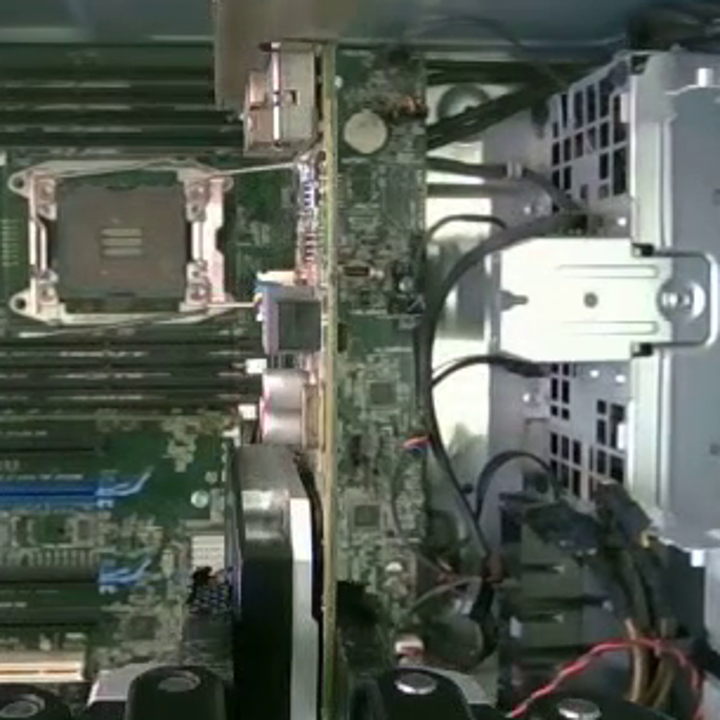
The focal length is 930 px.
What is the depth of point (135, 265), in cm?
43.0
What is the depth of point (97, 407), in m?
0.431
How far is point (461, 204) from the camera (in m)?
0.451
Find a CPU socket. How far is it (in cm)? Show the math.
Location: (126, 232)
Edge pixels: (29, 243), (218, 243)
Apparent span = 218 - 29 = 189 px
True span ≈ 8.7 cm
Depth = focal length * true span / apparent span = 930 * 8.7 / 189 = 42.8 cm
